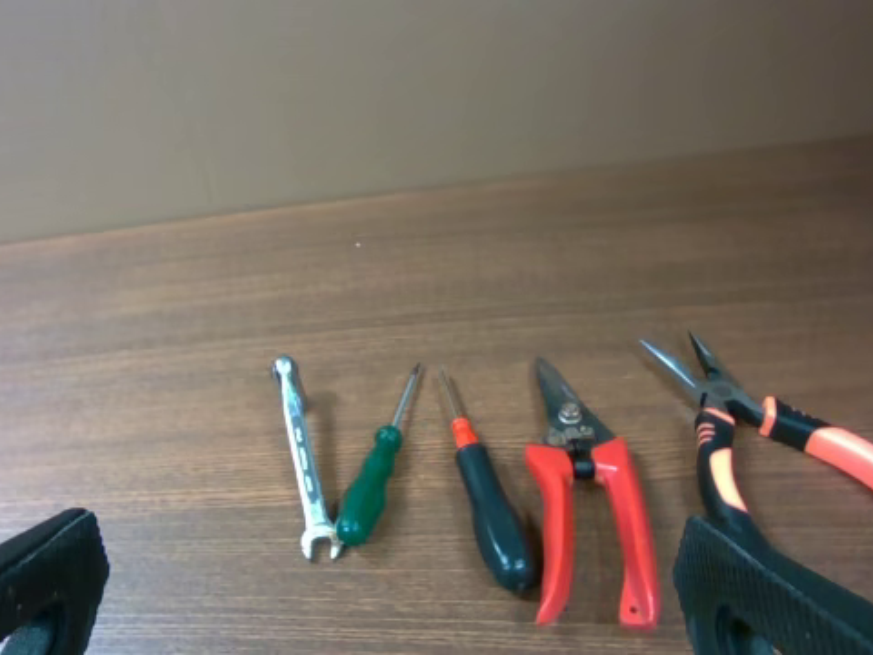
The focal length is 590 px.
- How close are the fingertips to the wrench at (299, 453), distance-wise? Tell me briefly.
- Measured at the fingertips, my distance to the wrench at (299, 453) is 9.0 inches.
